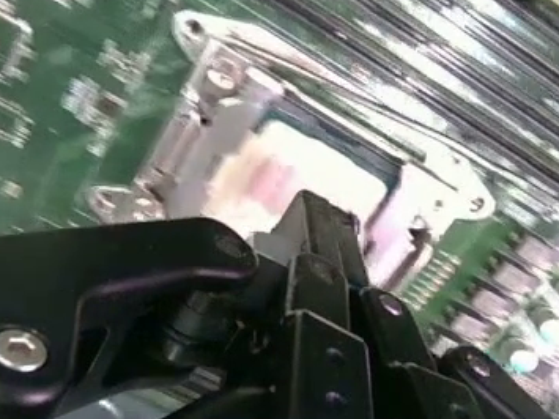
Please determine how far apart the spot at [411, 218] and the spot at [536, 27] are. [mm]
59 mm
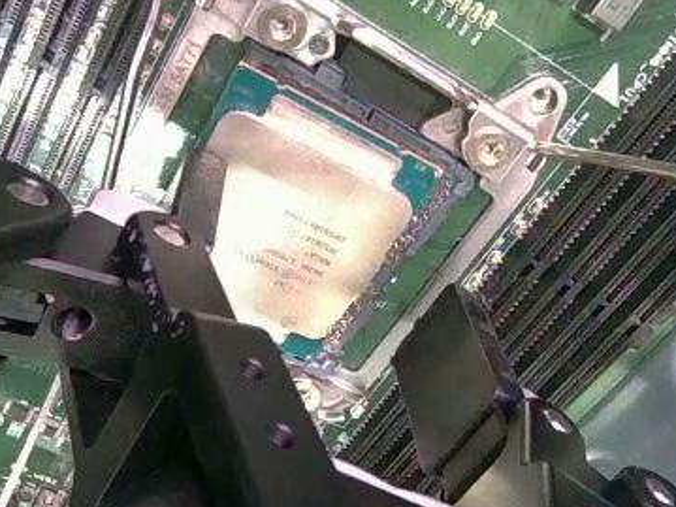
Please determine how far apart the spot at [635, 383] and the spot at [68, 55] are. [mm]
147 mm
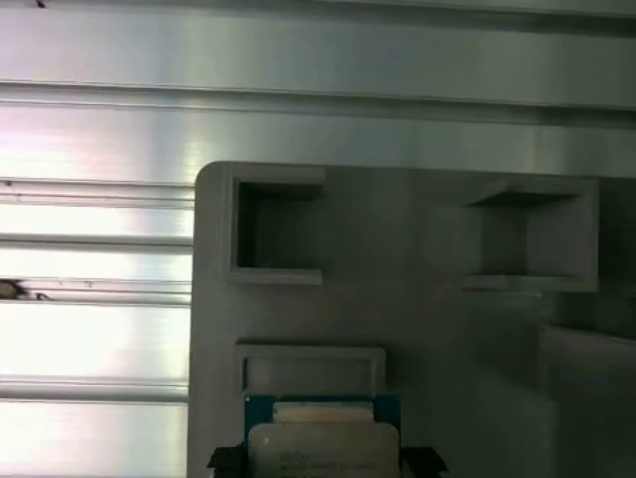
Please determine how far apart the spot at [477, 128] and the spot at [239, 93] are. [mm]
100 mm
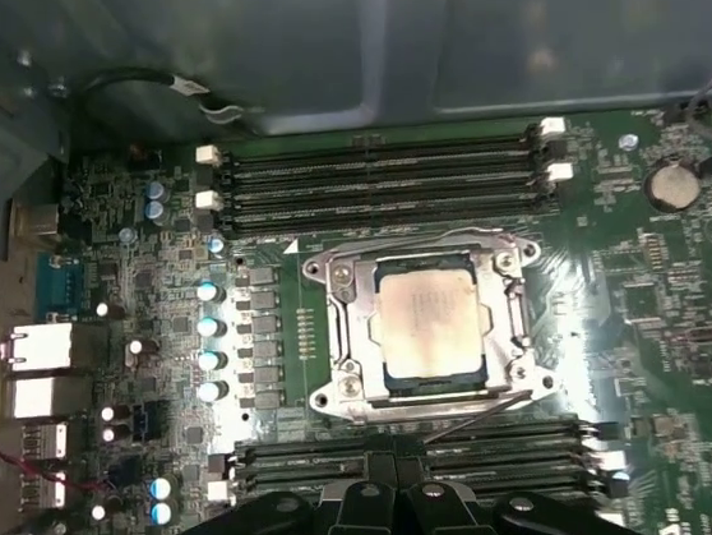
Please determine how far apart the spot at [620, 134] and the spot at [496, 464] are. [mm]
158 mm
